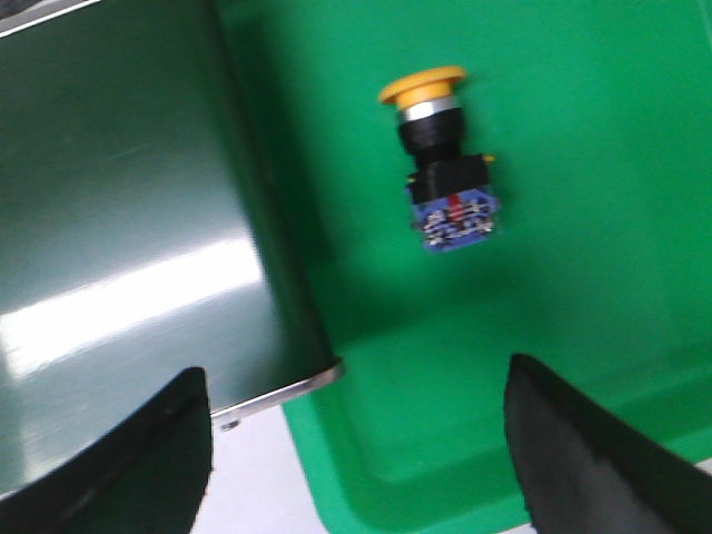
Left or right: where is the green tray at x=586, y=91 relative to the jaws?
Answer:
The answer is right.
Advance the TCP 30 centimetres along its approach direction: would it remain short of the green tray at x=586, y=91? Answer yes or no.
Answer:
No.
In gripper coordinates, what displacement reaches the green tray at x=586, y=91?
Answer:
Go 10.5 centimetres right, 5.1 centimetres up and 17.2 centimetres forward.
